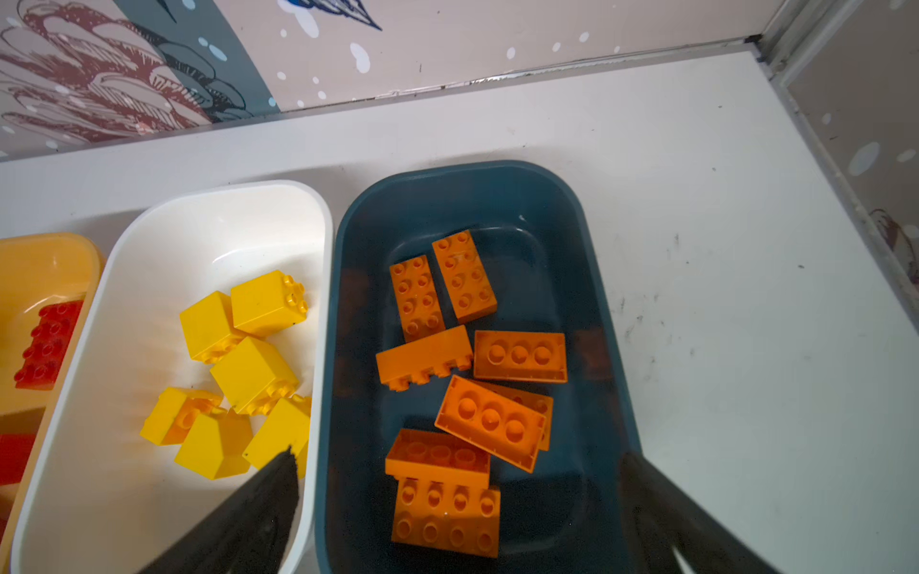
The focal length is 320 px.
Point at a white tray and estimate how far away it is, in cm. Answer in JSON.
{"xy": [113, 501], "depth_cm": 20.9}
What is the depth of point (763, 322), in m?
0.237
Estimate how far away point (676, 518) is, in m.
0.070
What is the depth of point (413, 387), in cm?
23.9
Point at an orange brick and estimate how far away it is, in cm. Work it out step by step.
Location: (480, 415)
Opposite edges: (444, 398), (538, 444)
Span in pixels = sqrt((538 - 444)^2 + (444 - 398)^2) = 105 px
True span ≈ 6.3 cm
Depth = focal length * true span / span in pixels = 320 * 6.3 / 105 = 19.2 cm
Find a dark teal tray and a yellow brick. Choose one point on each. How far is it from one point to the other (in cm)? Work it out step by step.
Dark teal tray: pixel (518, 208), depth ≈ 25.2 cm
Yellow brick: pixel (269, 305), depth ≈ 23.8 cm
Gap across the image ≈ 19.9 cm
Depth gap = 25.2 - 23.8 = 1.4 cm
Distance = sqrt(gap across the image^2 + depth gap^2) = sqrt(19.9^2 + 1.4^2) = 19.9 cm
